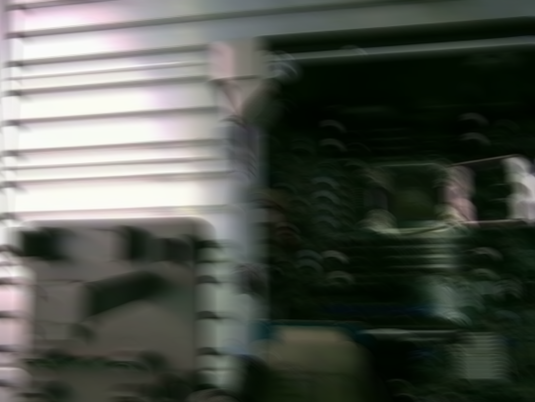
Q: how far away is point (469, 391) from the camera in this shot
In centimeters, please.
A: roughly 35.0 cm
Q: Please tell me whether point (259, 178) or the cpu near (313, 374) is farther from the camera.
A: point (259, 178)
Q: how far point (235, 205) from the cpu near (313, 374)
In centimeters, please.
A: roughly 12.6 cm
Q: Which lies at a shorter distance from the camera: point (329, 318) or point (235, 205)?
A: point (235, 205)
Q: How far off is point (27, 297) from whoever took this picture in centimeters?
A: roughly 40.7 cm
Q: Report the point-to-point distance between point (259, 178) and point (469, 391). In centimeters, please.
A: roughly 30.2 cm
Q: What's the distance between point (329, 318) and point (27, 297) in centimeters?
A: roughly 34.7 cm
